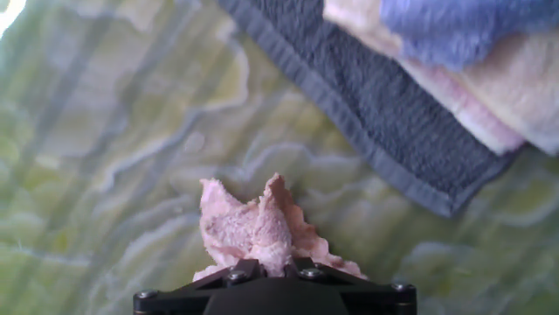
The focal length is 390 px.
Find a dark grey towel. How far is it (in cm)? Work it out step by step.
Location: (406, 135)
Edges: (333, 121), (384, 57)
Size in the image = √((384 − 333)² + (121 − 57)²) = 82 px
Physical size ≈ 5.0 cm
Distance from the camera = focal length × physical size ÷ size in the image = 390 × 5.0 ÷ 82 = 23.8 cm
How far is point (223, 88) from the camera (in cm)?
26.2
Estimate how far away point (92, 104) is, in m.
0.270
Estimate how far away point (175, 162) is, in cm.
27.1
